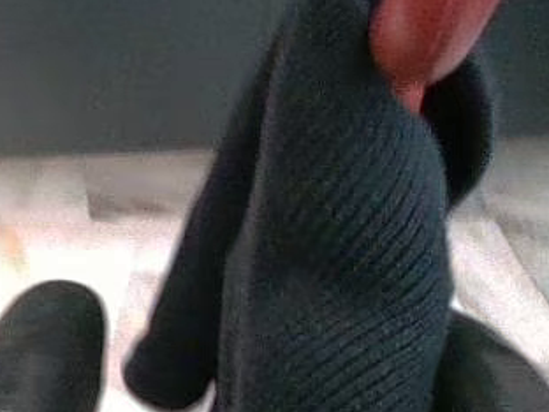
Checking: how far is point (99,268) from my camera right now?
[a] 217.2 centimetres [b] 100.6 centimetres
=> [b]
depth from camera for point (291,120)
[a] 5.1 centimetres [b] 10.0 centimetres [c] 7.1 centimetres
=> [c]
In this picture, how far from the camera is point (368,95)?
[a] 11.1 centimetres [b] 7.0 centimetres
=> [b]
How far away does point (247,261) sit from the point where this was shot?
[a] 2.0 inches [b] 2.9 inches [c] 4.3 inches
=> [b]
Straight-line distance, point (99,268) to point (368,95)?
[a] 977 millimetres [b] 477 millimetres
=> [a]
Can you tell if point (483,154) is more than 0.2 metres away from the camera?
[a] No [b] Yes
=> [a]
